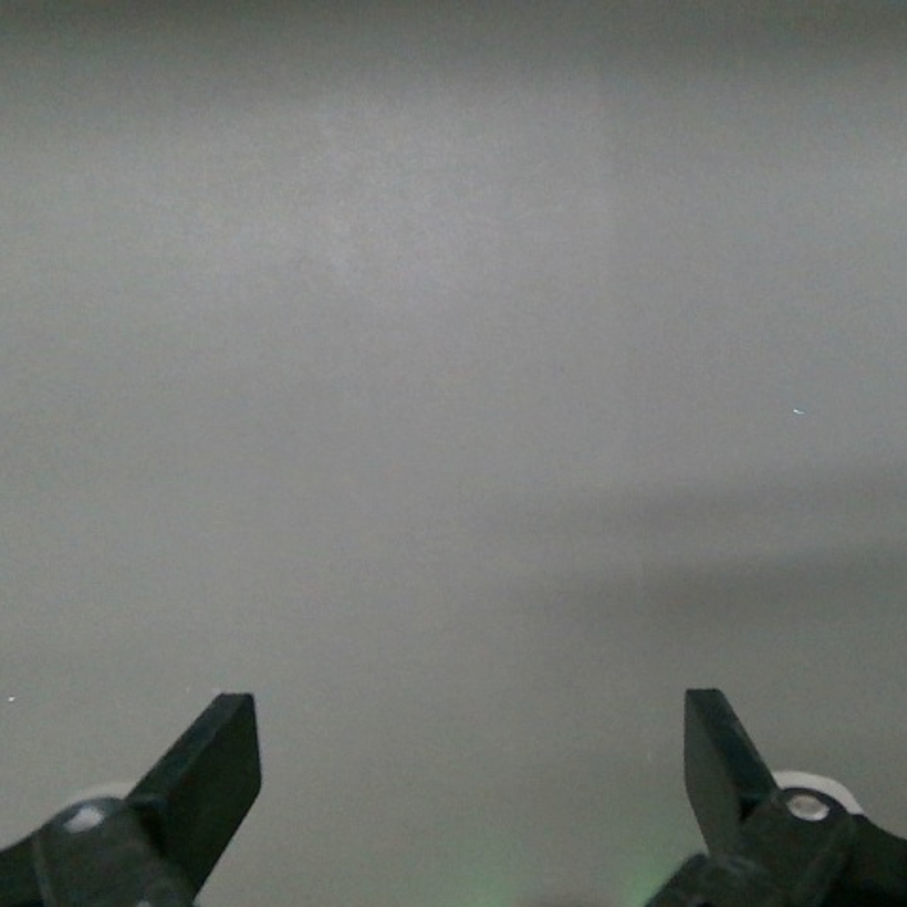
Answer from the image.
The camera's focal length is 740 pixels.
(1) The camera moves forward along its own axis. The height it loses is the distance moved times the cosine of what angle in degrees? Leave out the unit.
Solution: 12
